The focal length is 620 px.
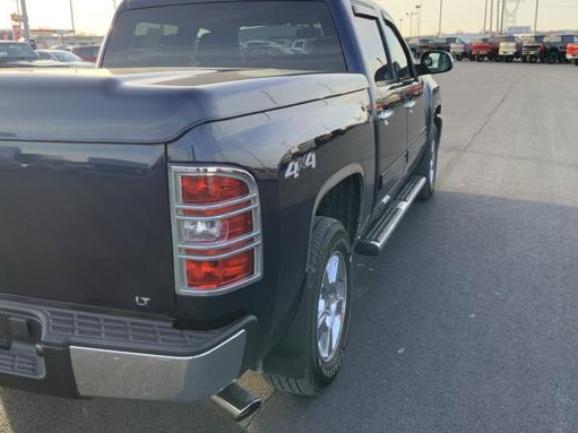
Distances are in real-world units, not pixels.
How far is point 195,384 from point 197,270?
39 cm

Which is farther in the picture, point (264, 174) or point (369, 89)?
point (369, 89)

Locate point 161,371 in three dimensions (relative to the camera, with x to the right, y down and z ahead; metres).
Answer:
(-0.43, 0.52, 2.11)

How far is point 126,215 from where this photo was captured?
6.96 ft

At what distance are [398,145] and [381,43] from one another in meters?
0.77

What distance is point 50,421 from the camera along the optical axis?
9.95 ft

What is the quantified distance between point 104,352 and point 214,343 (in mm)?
370

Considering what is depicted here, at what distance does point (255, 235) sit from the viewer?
2226 millimetres

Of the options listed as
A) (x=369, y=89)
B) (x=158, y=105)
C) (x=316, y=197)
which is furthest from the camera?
(x=369, y=89)

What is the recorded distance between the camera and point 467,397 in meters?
3.25

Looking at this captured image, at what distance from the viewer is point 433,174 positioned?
725 centimetres

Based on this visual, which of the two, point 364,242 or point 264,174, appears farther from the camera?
point 364,242

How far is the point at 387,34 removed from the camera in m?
4.92

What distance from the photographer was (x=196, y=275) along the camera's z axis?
2152 mm

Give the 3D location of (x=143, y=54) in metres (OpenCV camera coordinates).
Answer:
(-1.02, -1.13, 4.32)

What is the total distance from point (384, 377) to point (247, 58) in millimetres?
2177

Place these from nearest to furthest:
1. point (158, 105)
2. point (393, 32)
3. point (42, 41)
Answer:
point (158, 105), point (393, 32), point (42, 41)

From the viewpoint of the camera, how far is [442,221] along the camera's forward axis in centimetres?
637

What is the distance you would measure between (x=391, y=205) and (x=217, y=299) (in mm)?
3142

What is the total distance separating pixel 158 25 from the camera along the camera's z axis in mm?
4309

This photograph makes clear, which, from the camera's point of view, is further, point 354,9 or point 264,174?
point 354,9

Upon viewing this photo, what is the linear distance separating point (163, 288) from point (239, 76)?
108cm

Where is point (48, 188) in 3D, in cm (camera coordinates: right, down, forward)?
(-85, -10, 217)
